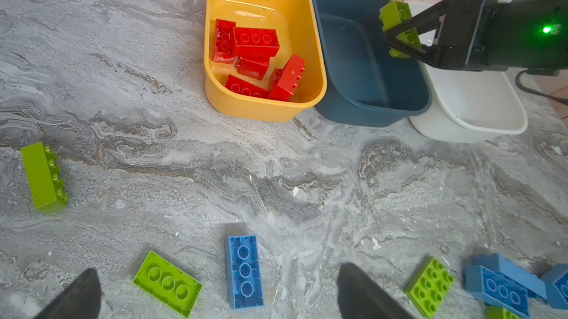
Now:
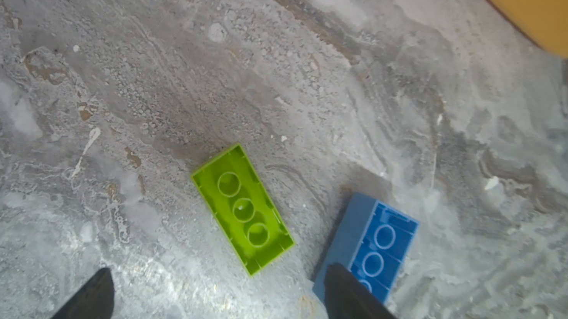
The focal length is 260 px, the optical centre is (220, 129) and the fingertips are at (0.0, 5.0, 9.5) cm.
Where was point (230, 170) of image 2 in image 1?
[152, 266]
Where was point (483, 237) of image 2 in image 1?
[309, 220]
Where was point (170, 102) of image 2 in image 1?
[109, 251]
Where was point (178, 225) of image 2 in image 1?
[139, 317]
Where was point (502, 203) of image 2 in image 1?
[307, 197]
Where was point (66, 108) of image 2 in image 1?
[53, 288]
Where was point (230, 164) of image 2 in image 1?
[151, 263]
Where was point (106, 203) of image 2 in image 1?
out of view
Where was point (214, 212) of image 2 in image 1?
[155, 296]
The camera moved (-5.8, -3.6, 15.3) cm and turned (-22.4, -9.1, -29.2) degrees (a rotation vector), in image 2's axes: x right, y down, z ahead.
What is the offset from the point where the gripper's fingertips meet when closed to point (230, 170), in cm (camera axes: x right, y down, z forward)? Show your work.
Same point in image 1: (152, 266)
Lens distortion: small, but non-square pixels can throw off triangulation
Estimated depth ≈ 14.2 cm
Right of the camera = (x − centre x) × depth ÷ focal length = (230 − 220) × 14.2 ÷ 260 = 0.5 cm
Down from the camera = (y − centre y) × depth ÷ focal length = (170 − 129) × 14.2 ÷ 260 = 2.2 cm
Offset = (right, down, depth) − fingertips = (0.5, 2.2, 14.2) − (0.0, 5.0, 9.5) = (0.5, -2.8, 4.7) cm
Would the fingertips close on that exact spot? no
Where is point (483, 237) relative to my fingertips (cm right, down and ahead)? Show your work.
Same point in image 1: (309, 220)
Lens distortion: small
Corrected for the turn = (309, 220) rotated by (22.4, 9.1, 29.2) degrees = (316, 161)
Shift in x = 316 − 483 = -167 px
Pixels from centre = 316 − 220 = 96 px
Depth = (focal length × move right − pixels from centre × move ahead) ÷ shift = (260 × (-5.8) − 96 × 15.3) ÷ (-167) = (-1508 − 1468.8) ÷ (-167) = -2976.8 ÷ (-167) = 17.8 cm
Right of the camera ≈ 18.1 cm
Down from the camera ≈ 6.9 cm
Offset = (right, down, depth) − fingertips = (18.1, 6.9, 17.8) − (0.0, 5.0, 9.5) = (18.1, 1.9, 8.3) cm
Would the fingertips close on that exact spot? no
